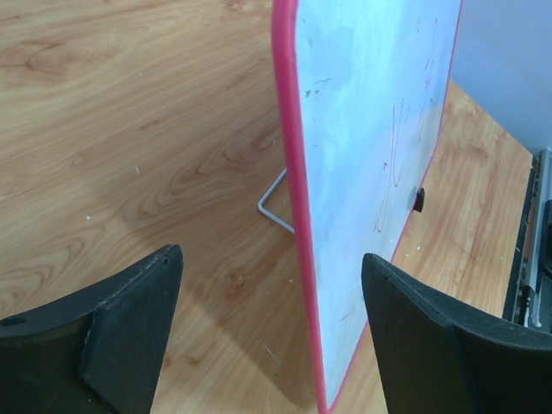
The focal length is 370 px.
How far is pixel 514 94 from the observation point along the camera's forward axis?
2.661 feet

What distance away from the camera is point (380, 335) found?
11.8cm

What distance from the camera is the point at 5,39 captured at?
0.338 m

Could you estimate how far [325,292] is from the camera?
0.188 metres

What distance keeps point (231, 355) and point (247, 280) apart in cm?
6.5

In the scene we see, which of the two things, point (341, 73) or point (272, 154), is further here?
point (272, 154)

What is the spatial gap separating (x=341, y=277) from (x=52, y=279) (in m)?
0.200

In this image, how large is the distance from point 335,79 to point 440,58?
301 millimetres

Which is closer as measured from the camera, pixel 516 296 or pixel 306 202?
pixel 306 202

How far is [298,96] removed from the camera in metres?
0.113

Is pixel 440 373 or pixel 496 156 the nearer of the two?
pixel 440 373

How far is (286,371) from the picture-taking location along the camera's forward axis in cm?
30.2

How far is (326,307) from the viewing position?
196mm

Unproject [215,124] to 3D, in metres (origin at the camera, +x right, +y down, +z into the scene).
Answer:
(-0.066, -0.089, 0.404)

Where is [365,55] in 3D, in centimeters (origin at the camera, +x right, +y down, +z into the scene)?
(3.9, -6.6, 16.3)

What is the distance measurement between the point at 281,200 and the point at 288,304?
0.111m

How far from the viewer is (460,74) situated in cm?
84.4
